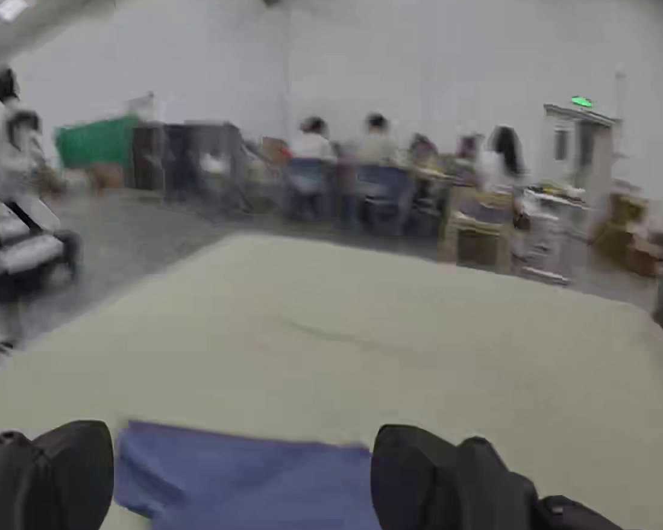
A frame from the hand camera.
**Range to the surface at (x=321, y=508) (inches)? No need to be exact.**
Roughly 15 in.

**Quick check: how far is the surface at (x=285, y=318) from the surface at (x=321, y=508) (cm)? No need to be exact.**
Roughly 52 cm.

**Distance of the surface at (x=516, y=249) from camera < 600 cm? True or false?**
True.

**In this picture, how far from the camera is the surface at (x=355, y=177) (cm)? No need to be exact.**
Roughly 310 cm.

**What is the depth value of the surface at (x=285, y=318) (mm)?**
Roughly 852 mm.

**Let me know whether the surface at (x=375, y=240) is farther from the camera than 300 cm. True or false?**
True.

